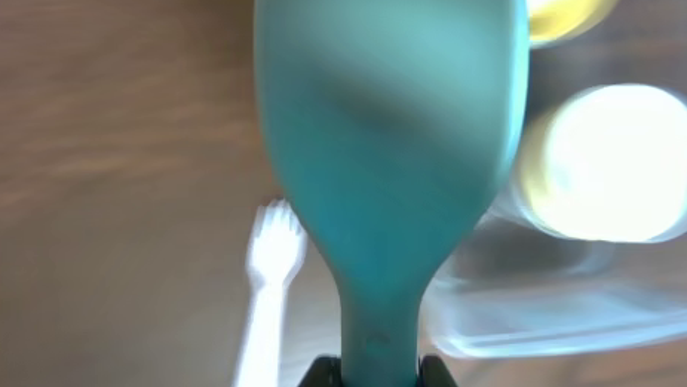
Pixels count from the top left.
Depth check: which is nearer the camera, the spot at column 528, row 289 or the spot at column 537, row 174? The spot at column 537, row 174
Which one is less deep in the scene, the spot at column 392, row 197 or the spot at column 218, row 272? The spot at column 392, row 197
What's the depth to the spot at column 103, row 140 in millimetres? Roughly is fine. 323 mm
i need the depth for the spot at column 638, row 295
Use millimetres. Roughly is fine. 358 mm
